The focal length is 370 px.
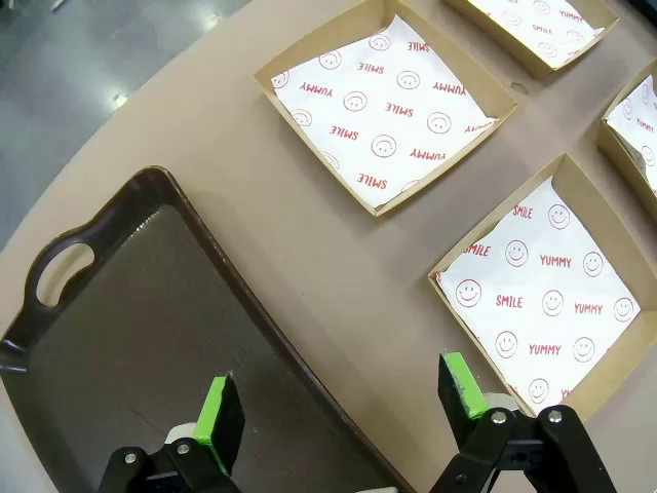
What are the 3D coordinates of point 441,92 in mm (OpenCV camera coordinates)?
(87, -120, 256)

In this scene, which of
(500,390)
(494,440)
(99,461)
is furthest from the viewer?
(99,461)

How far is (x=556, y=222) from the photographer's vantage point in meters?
0.230

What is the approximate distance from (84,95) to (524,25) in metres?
1.339

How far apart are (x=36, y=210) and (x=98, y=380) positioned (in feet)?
0.637

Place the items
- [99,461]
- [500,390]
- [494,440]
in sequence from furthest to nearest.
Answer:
[99,461] → [500,390] → [494,440]

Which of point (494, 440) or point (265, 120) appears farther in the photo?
point (265, 120)

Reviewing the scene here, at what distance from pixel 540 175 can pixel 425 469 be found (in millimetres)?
214

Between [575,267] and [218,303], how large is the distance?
256 mm

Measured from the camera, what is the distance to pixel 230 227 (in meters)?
0.264

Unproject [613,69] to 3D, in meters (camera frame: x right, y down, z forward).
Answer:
(0.264, -0.168, 0.238)

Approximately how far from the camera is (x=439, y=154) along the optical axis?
0.249 meters

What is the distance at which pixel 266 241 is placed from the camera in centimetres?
25.8

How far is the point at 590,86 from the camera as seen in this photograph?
0.240m

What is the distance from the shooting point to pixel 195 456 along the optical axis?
8.6 cm

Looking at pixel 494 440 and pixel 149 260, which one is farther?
pixel 149 260

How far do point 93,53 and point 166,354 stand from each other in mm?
1389

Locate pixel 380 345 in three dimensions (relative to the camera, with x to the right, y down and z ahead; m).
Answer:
(0.035, 0.061, 0.236)

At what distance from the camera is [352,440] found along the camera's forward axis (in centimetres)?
22.5

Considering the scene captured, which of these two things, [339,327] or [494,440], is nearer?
[494,440]

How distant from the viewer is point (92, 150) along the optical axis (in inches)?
11.83

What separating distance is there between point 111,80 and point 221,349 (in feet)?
3.953

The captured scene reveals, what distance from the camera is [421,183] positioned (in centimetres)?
24.6
